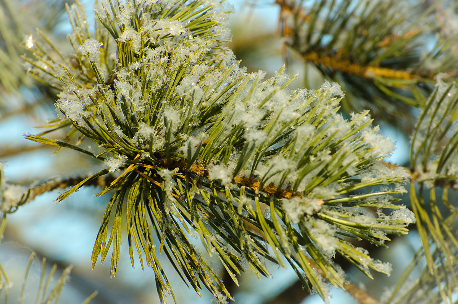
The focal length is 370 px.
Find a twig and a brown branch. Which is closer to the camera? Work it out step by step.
Twig: pixel (66, 184), depth ≈ 12.7 cm
Brown branch: pixel (355, 67), depth ≈ 19.1 cm
Depths: 12.7 < 19.1
Closer to the camera: twig
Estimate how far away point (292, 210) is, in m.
0.093
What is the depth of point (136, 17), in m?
0.106
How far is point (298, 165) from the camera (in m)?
0.095
